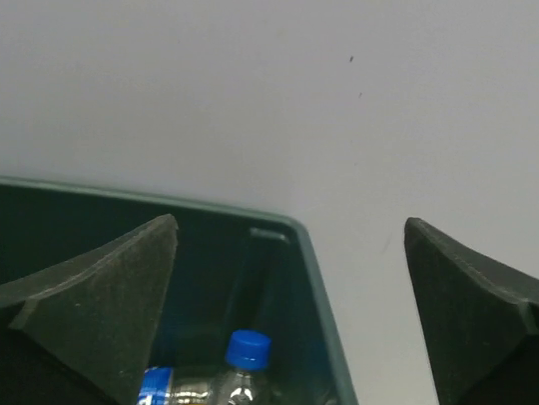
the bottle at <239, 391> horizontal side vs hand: left
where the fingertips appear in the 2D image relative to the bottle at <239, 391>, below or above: above
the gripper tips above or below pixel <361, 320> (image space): above
